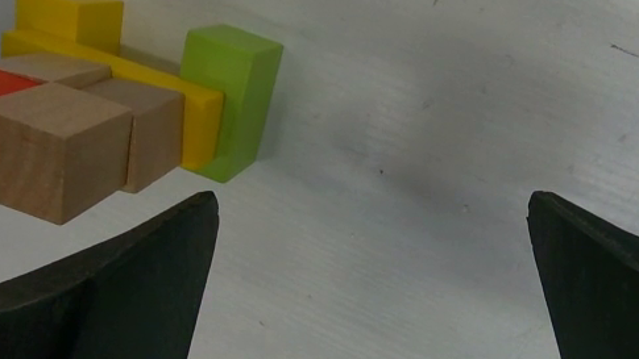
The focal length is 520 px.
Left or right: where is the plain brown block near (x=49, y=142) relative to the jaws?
left
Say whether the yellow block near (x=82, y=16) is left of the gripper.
yes
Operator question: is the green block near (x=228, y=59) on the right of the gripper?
no
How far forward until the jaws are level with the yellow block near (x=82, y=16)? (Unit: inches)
Close to 2.4 in.
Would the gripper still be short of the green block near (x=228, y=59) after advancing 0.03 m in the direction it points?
yes
